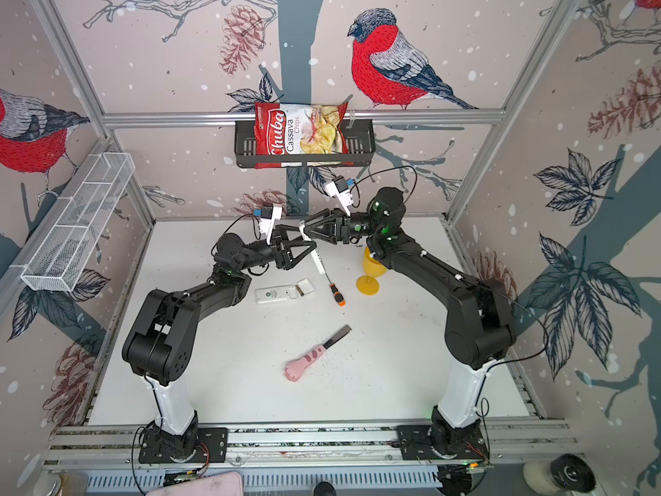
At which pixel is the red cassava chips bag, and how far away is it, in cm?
(287, 135), 88.8 cm
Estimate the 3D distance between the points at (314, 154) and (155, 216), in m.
0.724
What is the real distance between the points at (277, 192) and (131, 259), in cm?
60.1
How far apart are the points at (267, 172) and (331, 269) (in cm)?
41.4
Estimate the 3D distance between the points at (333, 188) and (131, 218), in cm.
80.4
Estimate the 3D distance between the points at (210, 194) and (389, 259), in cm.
75.5
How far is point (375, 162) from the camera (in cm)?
108.0
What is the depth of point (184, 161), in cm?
109.1
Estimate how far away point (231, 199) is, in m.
1.221
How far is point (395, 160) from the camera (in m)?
1.098
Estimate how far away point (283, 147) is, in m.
0.889
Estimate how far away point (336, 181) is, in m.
0.706
